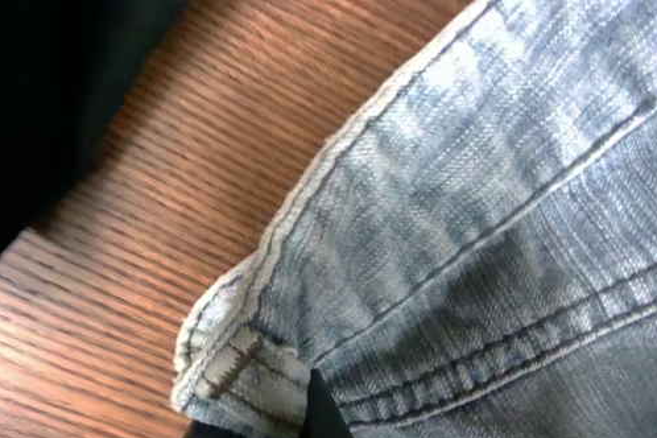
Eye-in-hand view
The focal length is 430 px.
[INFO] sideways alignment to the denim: right 45 mm
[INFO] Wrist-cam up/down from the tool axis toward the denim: up
